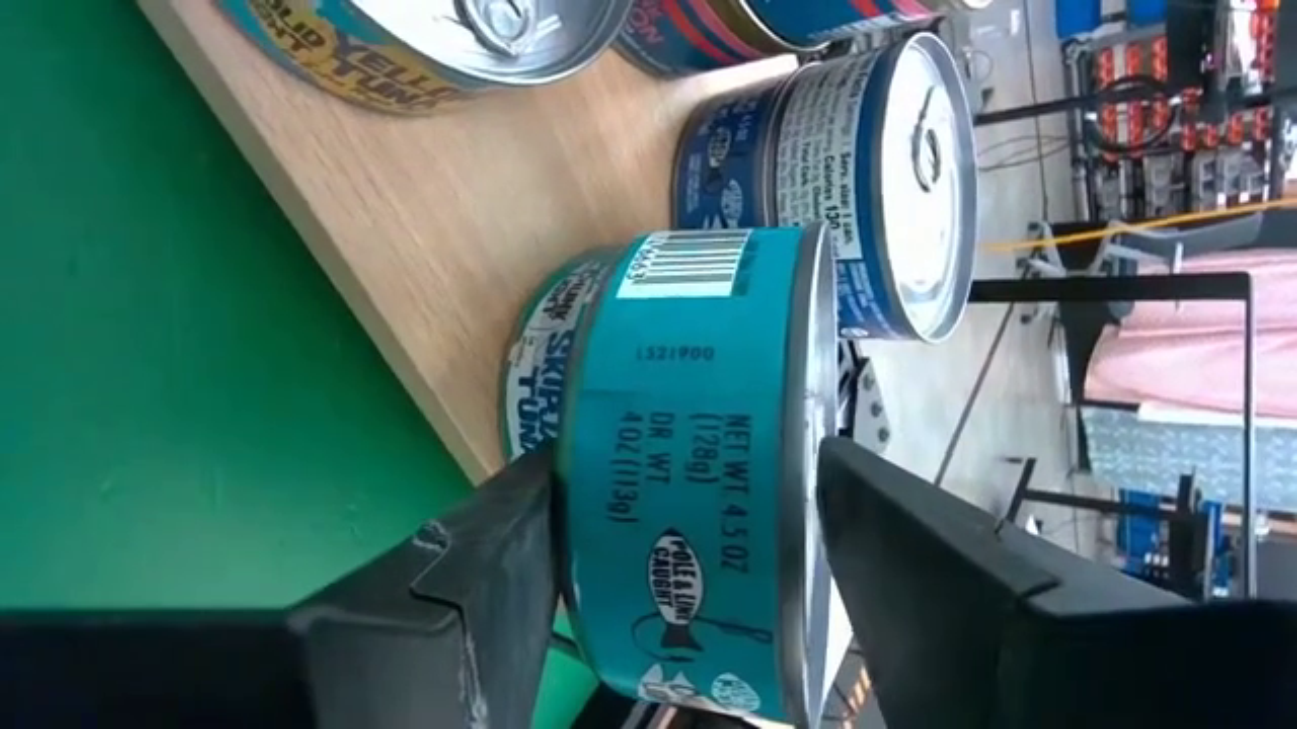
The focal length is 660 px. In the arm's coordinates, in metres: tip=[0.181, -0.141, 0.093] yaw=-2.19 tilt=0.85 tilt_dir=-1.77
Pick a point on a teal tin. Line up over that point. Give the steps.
Teal tin: at (698, 385)
Spot straight below the gripper: (494, 431)
Gap right in the image: about -0.012 m, ignoring height (the point only appears right of the landing spot because of the viewpoint)
Gap up in the image: about 0.016 m
Image right, in the arm's axes = (cos(yaw), sin(yaw)) = (cos(-2.19), sin(-2.19)) = (-0.580, -0.814)
Image up, in the arm's axes = (-sin(yaw), cos(yaw)) = (0.814, -0.580)
Move = gap right * image right + gap up * image up = -0.012 * (-0.580, -0.814) + 0.016 * (0.814, -0.580) = (0.020, 0.000) m
New position = tip + move = (0.181, -0.141) + (0.020, 0.000) = (0.201, -0.141) m
Distance to move = sqrt(0.020^2 + 0.000^2) = 0.02000 m
Already lined up (within 0.02 m)? 0.02000 >= 0.02, so no
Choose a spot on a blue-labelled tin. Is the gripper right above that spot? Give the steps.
Blue-labelled tin: at (890, 183)
Spot straight below the gripper: (494, 431)
Gap right in the image: about 0.077 m
Gap up in the image: about 0.060 m
Image right, in the arm's axes = (cos(yaw), sin(yaw)) = (cos(-2.19), sin(-2.19)) = (-0.580, -0.814)
Image up, in the arm's axes = (-sin(yaw), cos(yaw)) = (0.814, -0.580)
Move = gap right * image right + gap up * image up = 0.077 * (-0.580, -0.814) + 0.060 * (0.814, -0.580) = (0.004, -0.097) m
New position = tip + move = (0.181, -0.141) + (0.004, -0.097) = (0.185, -0.238) m
Distance to move = sqrt(0.004^2 + (-0.097)^2) = 0.097 m
Lined up (within 0.02 m)? 0.097 >= 0.02, so no
